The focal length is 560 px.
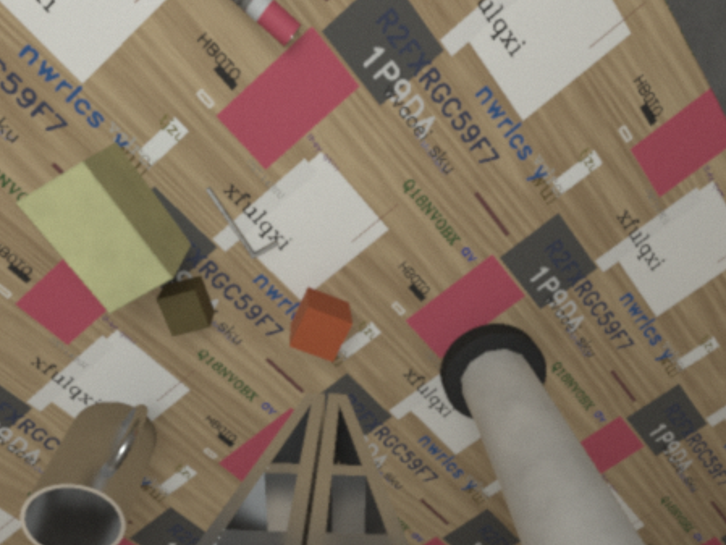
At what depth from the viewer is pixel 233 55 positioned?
0.381 m

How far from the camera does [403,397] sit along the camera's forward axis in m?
0.504

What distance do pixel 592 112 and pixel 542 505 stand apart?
0.279m

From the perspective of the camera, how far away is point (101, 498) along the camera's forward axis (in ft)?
1.532

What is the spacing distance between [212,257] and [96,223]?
10.2 centimetres

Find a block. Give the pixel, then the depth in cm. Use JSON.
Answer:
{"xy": [109, 227], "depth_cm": 35.1}

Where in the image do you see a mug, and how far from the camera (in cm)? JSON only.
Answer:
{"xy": [92, 469], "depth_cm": 40.6}

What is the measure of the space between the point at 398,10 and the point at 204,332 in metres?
0.285

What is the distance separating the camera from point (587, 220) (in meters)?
0.454

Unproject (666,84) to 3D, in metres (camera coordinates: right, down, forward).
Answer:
(0.223, -0.138, 0.417)

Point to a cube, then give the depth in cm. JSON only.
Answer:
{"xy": [320, 324], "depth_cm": 42.6}

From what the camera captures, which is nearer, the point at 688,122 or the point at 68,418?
the point at 688,122

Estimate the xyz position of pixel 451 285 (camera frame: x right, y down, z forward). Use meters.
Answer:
(0.073, 0.011, 0.465)

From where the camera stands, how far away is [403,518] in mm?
562

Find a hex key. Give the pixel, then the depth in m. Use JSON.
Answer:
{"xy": [236, 230], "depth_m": 0.425}

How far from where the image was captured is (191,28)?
0.372 metres

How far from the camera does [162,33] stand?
0.372m

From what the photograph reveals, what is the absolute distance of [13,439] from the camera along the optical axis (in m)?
0.483

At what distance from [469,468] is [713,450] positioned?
24.8 centimetres

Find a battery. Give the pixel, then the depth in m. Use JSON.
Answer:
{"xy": [264, 10], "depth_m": 0.356}

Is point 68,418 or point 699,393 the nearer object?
point 68,418
